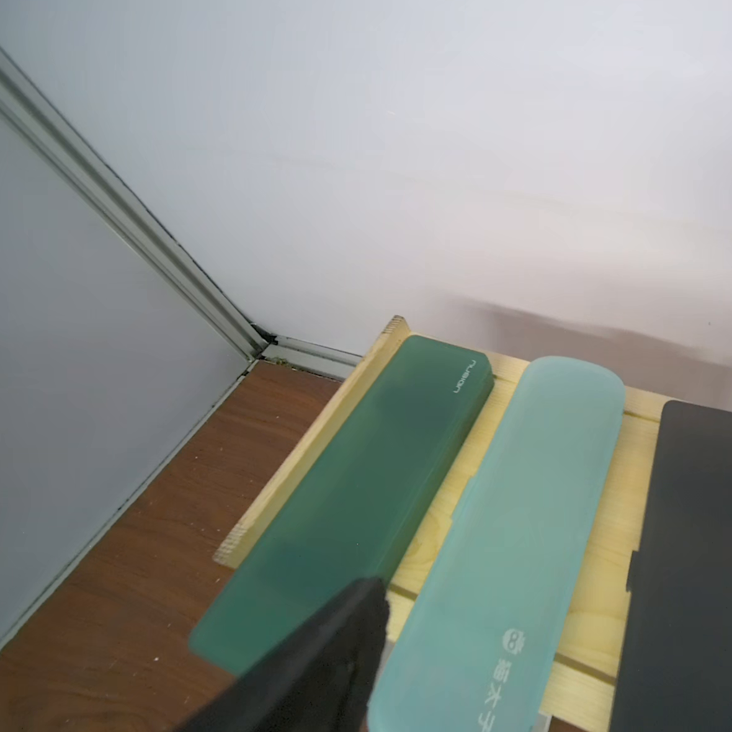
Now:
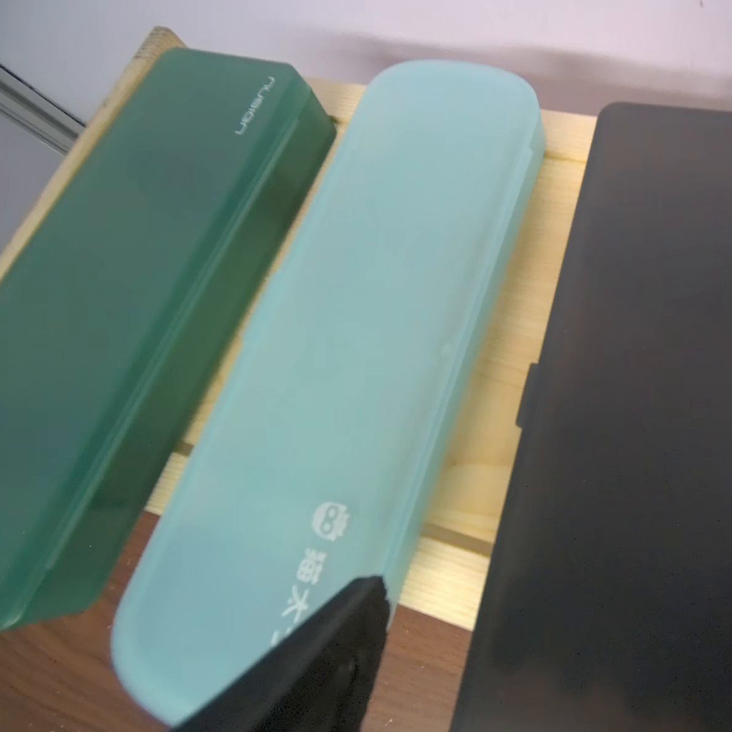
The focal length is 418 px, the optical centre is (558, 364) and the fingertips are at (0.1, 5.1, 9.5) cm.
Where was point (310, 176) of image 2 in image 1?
[479, 409]
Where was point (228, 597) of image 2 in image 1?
[448, 691]
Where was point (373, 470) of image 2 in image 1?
[538, 609]
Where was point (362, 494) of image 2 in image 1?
[532, 624]
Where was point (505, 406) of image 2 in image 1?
[604, 574]
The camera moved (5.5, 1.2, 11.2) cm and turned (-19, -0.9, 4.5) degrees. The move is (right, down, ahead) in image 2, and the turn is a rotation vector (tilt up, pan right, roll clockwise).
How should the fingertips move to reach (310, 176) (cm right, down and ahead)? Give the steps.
Match in image 1: (479, 409)
Lens distortion: small
With the camera's turn undone = (479, 409) rotated by (19, 0.9, -4.5) degrees = (483, 275)
Disparity in x = 483 - 310 = 173 px
Pixels from centre = 483 - 558 = -75 px
Depth = (focal length × move right - pixels from centre × move ahead) / disparity = (418 × 5.5 - (-75) × 11.2) / 173 = (2299 - (-840)) / 173 = 3139 / 173 = 18.1 cm
Right of the camera ≈ -10.8 cm
Down from the camera ≈ -7.7 cm
From the fingertips = (right, down, depth) - fingertips = (-10.8, -7.7, 18.1) - (0.1, 5.1, 9.5) = (-10.9, -12.8, 8.6) cm
Is that point where the fingertips would close? no
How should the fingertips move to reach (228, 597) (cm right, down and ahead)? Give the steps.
Match in image 1: (448, 691)
Lens distortion: small
With the camera's turn undone = (448, 691) rotated by (19, 0.9, -4.5) degrees = (490, 513)
Disparity in x = 490 - 228 = 262 px
Pixels from centre = 490 - 558 = -68 px
Depth = (focal length × move right - pixels from centre × move ahead) / disparity = (418 × 5.5 - (-68) × 11.2) / 262 = (2299 - (-761.6)) / 262 = 3060.6 / 262 = 11.7 cm
Right of the camera ≈ -9.3 cm
Down from the camera ≈ 6.1 cm
From the fingertips = (right, down, depth) - fingertips = (-9.3, 6.1, 11.7) - (0.1, 5.1, 9.5) = (-9.4, 1.0, 2.2) cm
Is that point where the fingertips would close? no
